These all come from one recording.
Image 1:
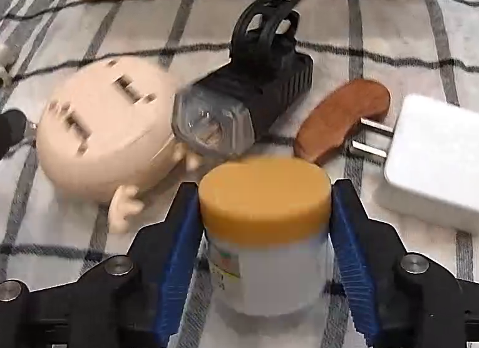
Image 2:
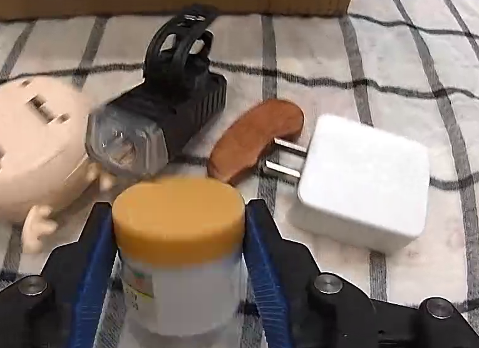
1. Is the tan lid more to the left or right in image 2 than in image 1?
Left
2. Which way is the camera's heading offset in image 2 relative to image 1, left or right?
Right
